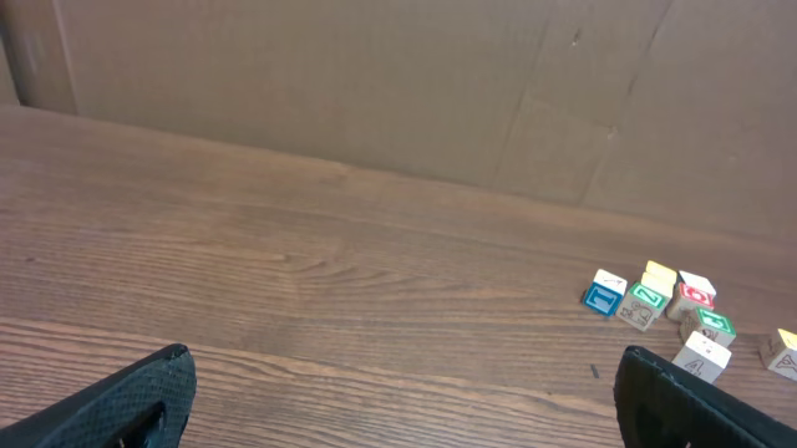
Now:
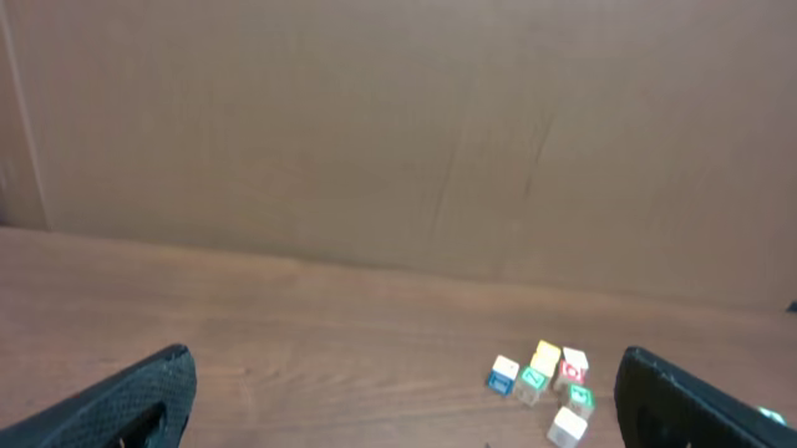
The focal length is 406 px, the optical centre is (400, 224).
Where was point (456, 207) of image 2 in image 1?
[539, 105]
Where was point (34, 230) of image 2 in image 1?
[60, 114]
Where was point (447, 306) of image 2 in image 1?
[523, 222]
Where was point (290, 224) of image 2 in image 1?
[340, 120]
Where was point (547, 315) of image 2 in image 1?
[644, 242]
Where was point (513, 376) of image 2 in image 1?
[621, 292]
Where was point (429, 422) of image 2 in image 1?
[514, 333]
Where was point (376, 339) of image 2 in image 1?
[441, 243]
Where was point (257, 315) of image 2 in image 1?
[299, 208]
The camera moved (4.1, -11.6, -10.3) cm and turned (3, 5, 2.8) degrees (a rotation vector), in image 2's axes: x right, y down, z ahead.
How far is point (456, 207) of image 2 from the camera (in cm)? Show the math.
Same point in image 1: (539, 105)
Lens distortion: small
Without the rotation = (539, 105) rotated by (-3, -5, -2.8) degrees = (494, 125)
Shift in y = 125 - 207 = -82 px
Pixels from centre = 125 - 224 = -99 px
Depth = (focal length * move down - pixels from centre * move ahead) / shift = (406 * (-11.6) - (-99) * (-10.3)) / (-82) = (-4709.6 - 1019.7) / (-82) = -5729.3 / (-82) = 69.9 cm
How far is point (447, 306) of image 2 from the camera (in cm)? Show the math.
Same point in image 1: (523, 222)
Lens distortion: small
Without the rotation = (523, 222) rotated by (-3, -5, -2.8) degrees = (486, 238)
Shift in y = 238 - 306 = -68 px
Pixels from centre = 238 - 224 = 14 px
Depth = (focal length * move down - pixels from centre * move ahead) / shift = (406 * (-11.6) - 14 * (-10.3)) / (-68) = (-4709.6 - (-144.2)) / (-68) = -4565.4 / (-68) = 67.1 cm
